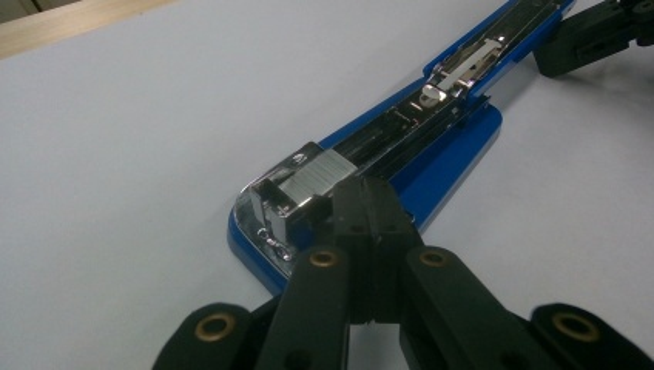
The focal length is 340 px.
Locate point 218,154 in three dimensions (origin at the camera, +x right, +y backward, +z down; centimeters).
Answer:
(-5.0, -15.3, -1.4)

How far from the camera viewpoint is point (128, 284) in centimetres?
11.5

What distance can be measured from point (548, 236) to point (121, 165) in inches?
7.16

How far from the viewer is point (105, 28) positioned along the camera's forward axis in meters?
0.213

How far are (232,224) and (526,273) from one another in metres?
0.109

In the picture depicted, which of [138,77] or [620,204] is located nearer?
[620,204]

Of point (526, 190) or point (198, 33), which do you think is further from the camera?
point (198, 33)

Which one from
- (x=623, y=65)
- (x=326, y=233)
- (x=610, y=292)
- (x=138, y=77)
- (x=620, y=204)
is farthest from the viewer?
(x=623, y=65)

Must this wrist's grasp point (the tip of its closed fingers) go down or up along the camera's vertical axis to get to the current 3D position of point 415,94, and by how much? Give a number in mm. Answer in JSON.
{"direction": "up", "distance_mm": 44}

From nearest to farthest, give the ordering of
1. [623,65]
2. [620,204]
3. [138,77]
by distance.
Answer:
[620,204] → [138,77] → [623,65]

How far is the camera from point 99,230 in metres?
0.128

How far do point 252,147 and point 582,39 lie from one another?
18.0 cm

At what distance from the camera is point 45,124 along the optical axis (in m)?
0.161

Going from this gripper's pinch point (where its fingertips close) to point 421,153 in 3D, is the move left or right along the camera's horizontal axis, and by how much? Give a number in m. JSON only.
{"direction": "right", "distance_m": 0.027}

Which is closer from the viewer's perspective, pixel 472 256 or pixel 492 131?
pixel 472 256

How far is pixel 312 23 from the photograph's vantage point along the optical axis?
0.226 metres

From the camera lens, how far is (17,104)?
0.553ft

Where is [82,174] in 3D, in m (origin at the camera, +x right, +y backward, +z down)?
(-0.106, -0.143, -0.004)

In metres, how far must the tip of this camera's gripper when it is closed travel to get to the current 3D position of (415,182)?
0.032

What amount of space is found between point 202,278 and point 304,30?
17.2 cm

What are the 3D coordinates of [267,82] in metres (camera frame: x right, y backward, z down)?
(-0.033, -0.186, -0.057)

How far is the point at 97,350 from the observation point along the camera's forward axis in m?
0.103

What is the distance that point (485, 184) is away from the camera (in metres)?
0.146

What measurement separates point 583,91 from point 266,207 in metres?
0.199

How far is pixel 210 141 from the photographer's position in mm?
158

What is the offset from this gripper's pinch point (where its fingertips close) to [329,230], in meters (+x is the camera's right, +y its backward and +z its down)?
(-0.009, 0.023, 0.005)

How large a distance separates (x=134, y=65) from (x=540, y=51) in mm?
231
